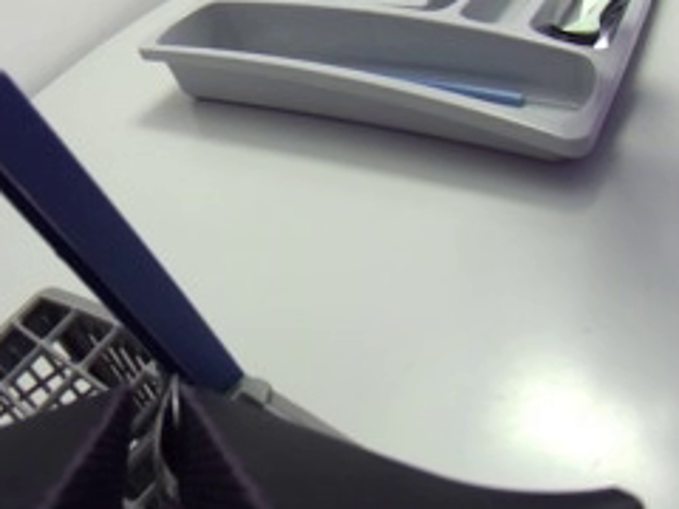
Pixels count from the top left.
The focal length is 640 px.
Is the spot at [233, 162] at less than 60 centimetres from the camera? Answer yes or no.
yes
How far is it from the spot at [224, 193] over to the spot at [57, 298] in centimeters? Just the number.
23.6
What distance separates the spot at [91, 55] from the camera in centimeters? Just the number.
68.1
What is the depth value of the spot at [550, 425] in centimeters? Just the number.
24.2
